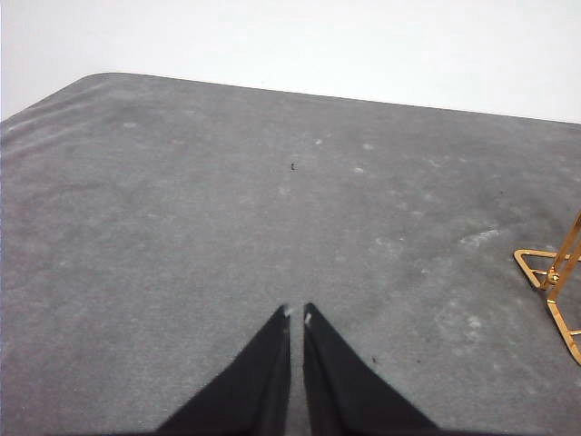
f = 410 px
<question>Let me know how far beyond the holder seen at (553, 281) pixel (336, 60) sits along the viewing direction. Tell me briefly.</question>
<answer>Looks like 36.1 cm.</answer>
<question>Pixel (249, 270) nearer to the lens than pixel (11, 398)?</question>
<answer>no</answer>
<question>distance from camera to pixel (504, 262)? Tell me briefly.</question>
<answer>Pixel (504, 262) sits about 35.5 cm away.</answer>
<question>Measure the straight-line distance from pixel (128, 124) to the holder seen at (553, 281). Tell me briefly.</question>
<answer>Estimated: 48.7 cm.</answer>
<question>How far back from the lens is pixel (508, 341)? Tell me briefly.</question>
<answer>I'd estimate 28.1 cm.</answer>
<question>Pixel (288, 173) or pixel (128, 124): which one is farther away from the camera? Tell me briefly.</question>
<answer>Pixel (128, 124) is deeper.</answer>
